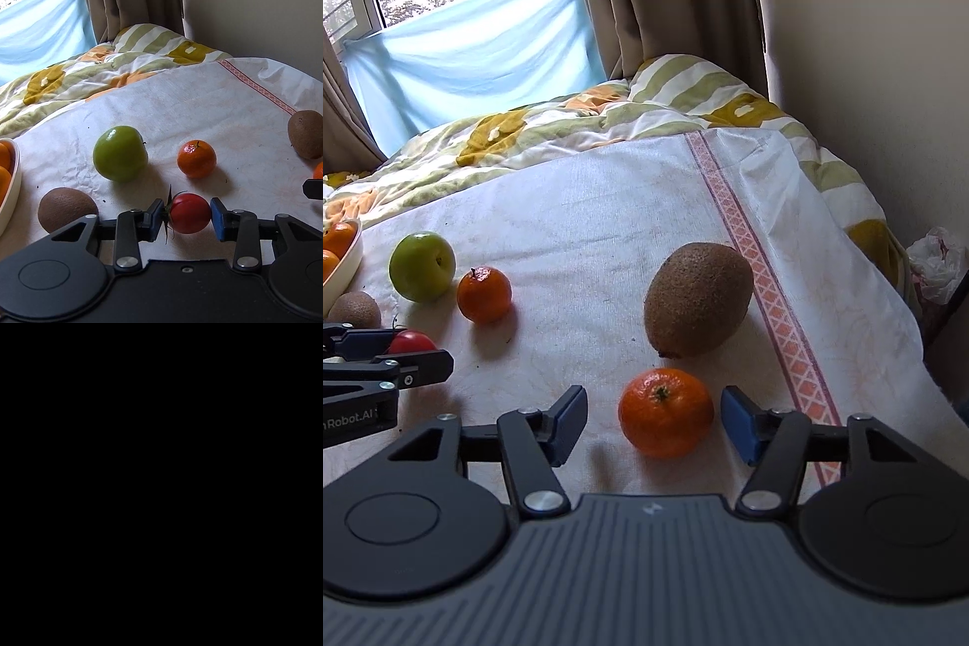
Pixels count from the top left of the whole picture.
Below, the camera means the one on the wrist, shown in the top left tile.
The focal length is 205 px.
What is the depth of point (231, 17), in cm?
86.0
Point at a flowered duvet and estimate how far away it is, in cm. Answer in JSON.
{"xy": [95, 77], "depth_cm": 70.2}
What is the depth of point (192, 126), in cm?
25.6
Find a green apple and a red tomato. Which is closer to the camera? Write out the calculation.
Green apple: at (120, 157), depth ≈ 17.9 cm
Red tomato: at (190, 213), depth ≈ 13.4 cm
Compare the depths: 13.4 < 17.9
Closer: red tomato
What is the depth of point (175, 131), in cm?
25.1
